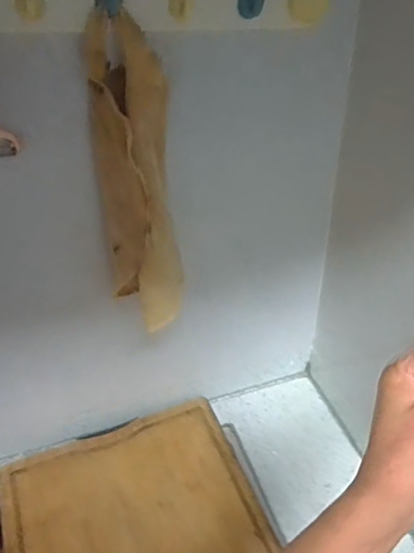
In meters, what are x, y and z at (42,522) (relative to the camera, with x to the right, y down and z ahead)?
(-0.211, 0.315, 0.654)

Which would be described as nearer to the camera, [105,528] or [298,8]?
[298,8]

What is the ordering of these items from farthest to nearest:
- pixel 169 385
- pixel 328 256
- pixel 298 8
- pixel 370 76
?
pixel 169 385 → pixel 328 256 → pixel 370 76 → pixel 298 8

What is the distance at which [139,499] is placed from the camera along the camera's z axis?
0.675m

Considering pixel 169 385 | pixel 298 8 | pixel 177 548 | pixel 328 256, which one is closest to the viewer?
pixel 298 8

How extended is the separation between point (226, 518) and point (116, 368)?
0.845 ft

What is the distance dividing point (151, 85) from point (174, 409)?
1.597 ft

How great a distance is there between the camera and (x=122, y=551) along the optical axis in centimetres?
62.2

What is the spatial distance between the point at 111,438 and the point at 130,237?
14.47 inches

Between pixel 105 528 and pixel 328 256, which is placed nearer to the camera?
pixel 105 528

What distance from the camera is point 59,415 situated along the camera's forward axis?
30.00 inches

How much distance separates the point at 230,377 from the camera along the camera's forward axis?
821 millimetres

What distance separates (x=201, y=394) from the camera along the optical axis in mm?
813

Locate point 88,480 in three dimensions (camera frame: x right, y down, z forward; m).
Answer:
(-0.160, 0.277, 0.694)

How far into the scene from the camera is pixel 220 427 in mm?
761

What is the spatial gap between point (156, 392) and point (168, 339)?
8.9 centimetres

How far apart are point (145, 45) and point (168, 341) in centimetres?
43.0

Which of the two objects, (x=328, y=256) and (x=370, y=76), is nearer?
(x=370, y=76)

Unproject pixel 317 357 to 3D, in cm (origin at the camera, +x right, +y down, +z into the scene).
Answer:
(18.3, 13.4, 85.3)

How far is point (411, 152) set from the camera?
586mm

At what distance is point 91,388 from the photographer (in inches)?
30.02

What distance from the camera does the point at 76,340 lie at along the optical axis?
73.3 cm

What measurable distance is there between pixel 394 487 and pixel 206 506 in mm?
417
